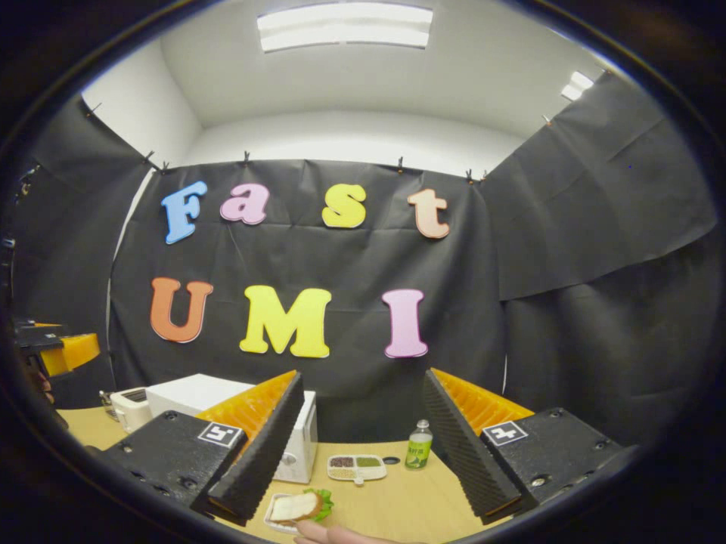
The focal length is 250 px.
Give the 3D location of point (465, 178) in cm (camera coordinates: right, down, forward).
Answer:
(57.1, -58.9, 115.6)

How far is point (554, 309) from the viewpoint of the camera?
0.602m

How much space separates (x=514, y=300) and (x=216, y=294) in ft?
3.970

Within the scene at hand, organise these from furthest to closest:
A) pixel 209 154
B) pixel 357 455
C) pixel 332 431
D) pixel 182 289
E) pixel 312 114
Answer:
pixel 312 114
pixel 209 154
pixel 182 289
pixel 332 431
pixel 357 455

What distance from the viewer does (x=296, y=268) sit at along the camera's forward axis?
3.096ft

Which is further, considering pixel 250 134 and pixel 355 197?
pixel 250 134

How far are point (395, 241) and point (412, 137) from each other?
1.349m

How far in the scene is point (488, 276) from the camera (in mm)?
932

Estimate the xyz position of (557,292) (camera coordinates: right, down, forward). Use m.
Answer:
(0.649, 0.071, 0.599)

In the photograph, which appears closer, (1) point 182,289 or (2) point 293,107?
(1) point 182,289

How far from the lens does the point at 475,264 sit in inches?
37.82

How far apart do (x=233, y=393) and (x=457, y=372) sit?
797mm

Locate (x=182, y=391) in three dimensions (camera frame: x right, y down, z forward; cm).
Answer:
(-50.1, 37.6, 44.3)

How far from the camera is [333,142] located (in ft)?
5.245

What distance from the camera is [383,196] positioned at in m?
1.071

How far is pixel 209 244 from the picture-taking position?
0.910m

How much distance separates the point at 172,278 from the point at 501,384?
1.509m

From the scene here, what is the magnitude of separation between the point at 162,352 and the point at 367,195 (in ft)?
4.121

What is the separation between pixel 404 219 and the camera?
1030 millimetres

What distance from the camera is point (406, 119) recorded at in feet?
5.869

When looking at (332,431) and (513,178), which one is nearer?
(332,431)

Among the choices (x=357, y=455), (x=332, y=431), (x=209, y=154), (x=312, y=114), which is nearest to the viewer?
(x=357, y=455)

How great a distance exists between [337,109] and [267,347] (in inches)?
92.27
